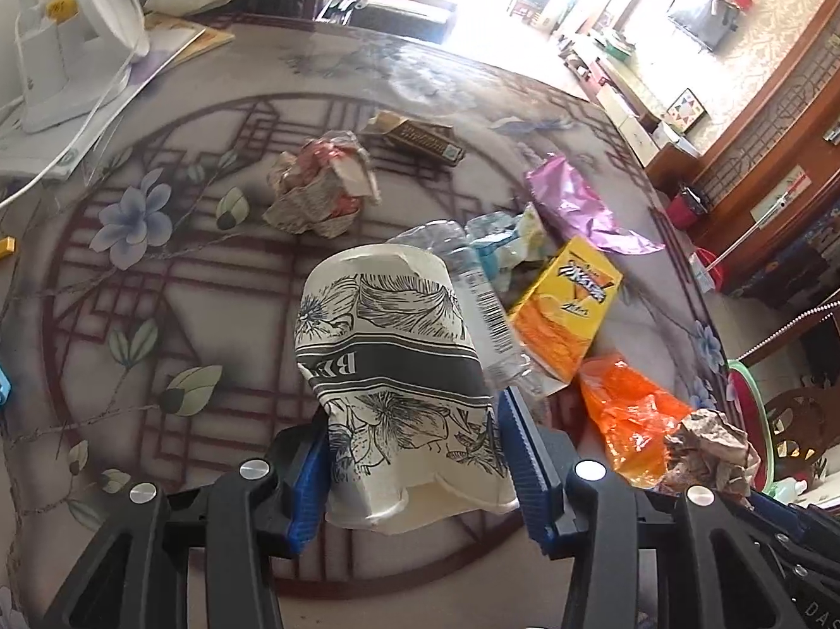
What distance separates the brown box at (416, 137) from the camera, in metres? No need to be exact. ~0.32 metres
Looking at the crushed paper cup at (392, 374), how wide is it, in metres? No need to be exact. ~0.05 metres
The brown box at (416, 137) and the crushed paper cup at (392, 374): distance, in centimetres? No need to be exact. ~27 centimetres
